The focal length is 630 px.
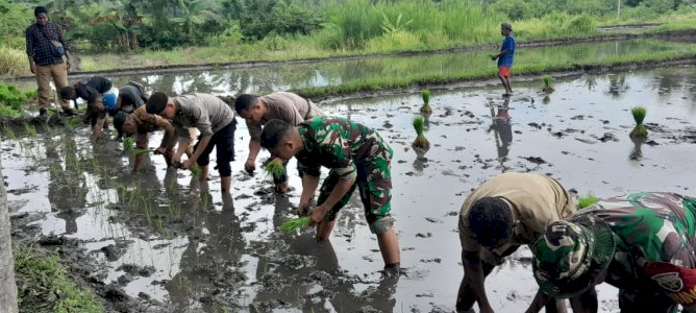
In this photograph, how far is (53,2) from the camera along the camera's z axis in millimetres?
21235

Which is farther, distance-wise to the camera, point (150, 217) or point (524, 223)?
point (150, 217)

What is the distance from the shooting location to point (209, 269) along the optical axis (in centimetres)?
497

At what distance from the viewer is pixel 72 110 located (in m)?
11.4

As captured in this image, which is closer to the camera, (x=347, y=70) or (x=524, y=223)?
(x=524, y=223)

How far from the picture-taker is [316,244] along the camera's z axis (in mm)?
5436

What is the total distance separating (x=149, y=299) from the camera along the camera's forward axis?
176 inches

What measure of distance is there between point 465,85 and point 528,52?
300 inches

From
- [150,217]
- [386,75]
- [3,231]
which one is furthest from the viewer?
[386,75]

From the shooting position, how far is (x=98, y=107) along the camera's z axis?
8.80m

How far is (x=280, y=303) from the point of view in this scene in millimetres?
4384

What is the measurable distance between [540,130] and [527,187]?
6.54 meters

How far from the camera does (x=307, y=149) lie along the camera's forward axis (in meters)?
4.29

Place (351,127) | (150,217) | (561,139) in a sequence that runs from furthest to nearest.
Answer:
(561,139) → (150,217) → (351,127)

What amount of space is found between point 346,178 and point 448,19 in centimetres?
2071

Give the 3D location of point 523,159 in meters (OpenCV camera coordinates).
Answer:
(2.19, 0.03, 7.83)

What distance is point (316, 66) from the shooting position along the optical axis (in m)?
18.9

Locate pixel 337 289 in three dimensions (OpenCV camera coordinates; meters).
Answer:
(-0.08, 0.97, 4.57)

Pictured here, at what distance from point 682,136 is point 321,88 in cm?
707

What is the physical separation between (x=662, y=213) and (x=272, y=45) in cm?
2110

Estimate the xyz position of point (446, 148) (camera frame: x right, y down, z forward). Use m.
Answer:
(1.34, -0.11, 8.55)

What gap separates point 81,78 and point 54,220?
36.8ft

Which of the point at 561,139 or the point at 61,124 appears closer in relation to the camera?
the point at 561,139
